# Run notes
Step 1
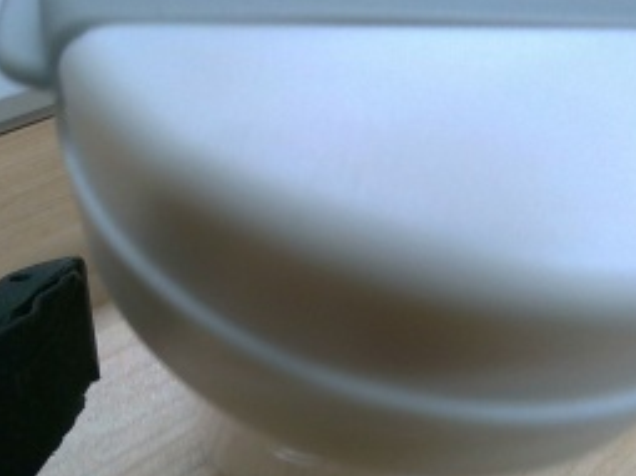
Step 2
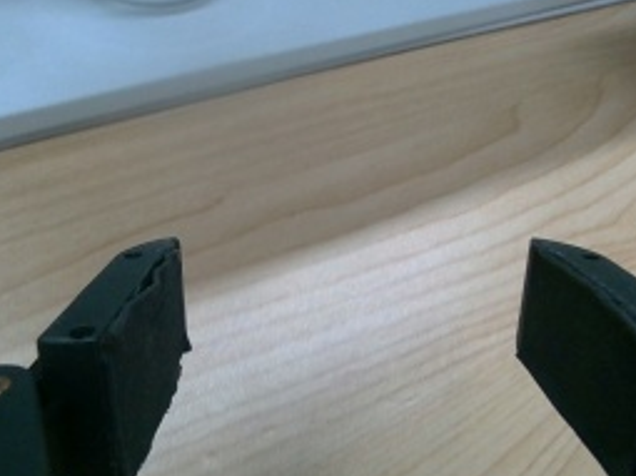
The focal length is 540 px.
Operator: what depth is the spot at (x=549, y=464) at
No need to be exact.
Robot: 14 centimetres
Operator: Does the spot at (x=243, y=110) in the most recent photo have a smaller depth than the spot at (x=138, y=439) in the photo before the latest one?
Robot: no
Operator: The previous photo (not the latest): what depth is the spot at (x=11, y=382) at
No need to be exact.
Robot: 7 centimetres
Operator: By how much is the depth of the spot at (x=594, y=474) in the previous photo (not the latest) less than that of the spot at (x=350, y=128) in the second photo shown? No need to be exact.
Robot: 7 centimetres
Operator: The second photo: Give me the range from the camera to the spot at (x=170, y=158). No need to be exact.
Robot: 19 centimetres
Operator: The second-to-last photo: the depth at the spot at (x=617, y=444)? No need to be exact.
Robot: 15 centimetres
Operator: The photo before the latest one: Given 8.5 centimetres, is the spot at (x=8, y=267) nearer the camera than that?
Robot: no
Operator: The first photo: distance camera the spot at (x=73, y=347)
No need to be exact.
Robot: 8 centimetres
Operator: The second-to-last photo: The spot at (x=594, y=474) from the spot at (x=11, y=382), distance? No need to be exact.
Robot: 14 centimetres
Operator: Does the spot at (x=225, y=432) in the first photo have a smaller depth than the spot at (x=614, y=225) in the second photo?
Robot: yes
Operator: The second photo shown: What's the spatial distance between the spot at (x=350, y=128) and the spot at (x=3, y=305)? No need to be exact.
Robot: 13 centimetres
